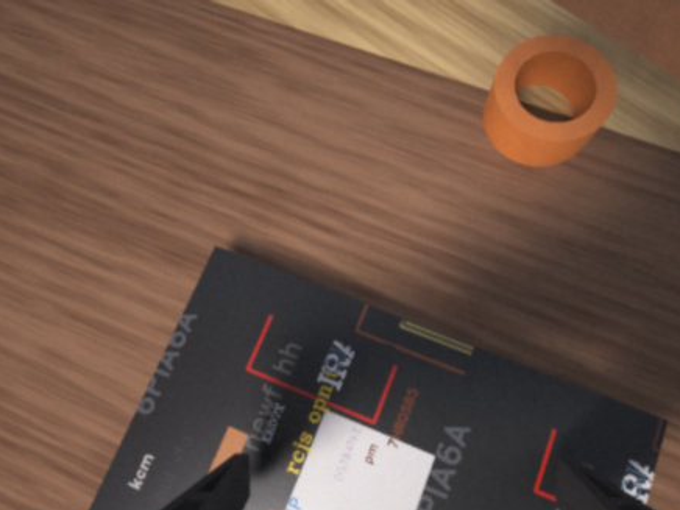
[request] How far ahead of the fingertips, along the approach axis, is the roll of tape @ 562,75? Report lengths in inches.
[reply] Approximately 2.2 in.
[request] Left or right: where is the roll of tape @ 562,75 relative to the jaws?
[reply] Looks like right.
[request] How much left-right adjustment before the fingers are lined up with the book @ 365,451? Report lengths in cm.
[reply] Roughly 1.3 cm left.
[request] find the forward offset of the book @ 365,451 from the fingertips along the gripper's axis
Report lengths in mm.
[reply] Approximately 8 mm.
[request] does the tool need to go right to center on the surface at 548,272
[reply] Yes
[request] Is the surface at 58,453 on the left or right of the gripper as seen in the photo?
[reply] Going by the photo, left.
